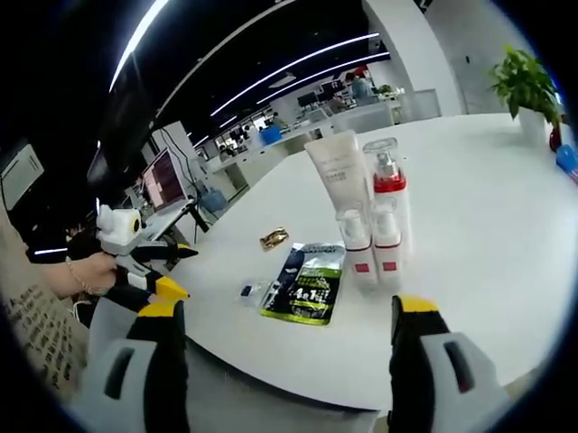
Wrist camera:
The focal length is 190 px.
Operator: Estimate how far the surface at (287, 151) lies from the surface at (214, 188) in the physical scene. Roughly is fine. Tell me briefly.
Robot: Roughly 1.6 m in a straight line.
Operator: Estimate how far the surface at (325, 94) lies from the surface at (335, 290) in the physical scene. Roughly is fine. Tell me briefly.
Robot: Roughly 5.1 m in a straight line.
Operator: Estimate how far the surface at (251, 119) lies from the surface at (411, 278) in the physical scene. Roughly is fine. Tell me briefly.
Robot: Roughly 5.7 m in a straight line.
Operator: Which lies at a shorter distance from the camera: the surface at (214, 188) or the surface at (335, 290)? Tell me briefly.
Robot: The surface at (335, 290) is closest.
